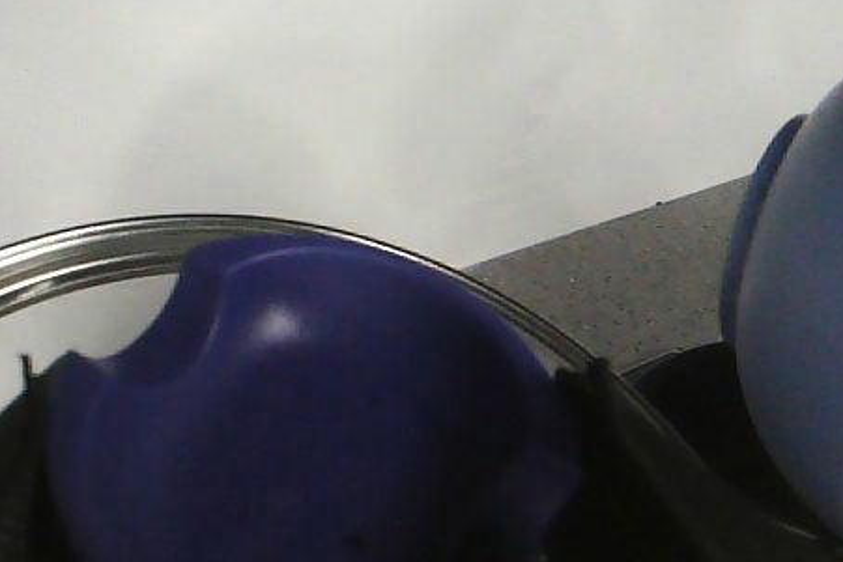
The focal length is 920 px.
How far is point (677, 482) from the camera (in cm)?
8.5
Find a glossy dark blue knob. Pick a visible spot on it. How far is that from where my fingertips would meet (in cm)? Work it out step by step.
Where the fingertips would meet: pixel (324, 428), depth ≈ 11.6 cm
Glossy dark blue knob: pixel (324, 460), depth ≈ 10.8 cm
Forward = object depth - fingertip depth = 10.8 - 11.6 = -0.8 cm
Right of the fingertips ≈ 0.0 cm
Down from the fingertips ≈ 0.1 cm
Distance = √(forward² + right² + down²) = √((-0.8)² + 0.0² + 0.1²) = 0.8 cm
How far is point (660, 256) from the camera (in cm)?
56.2
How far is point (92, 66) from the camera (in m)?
0.339
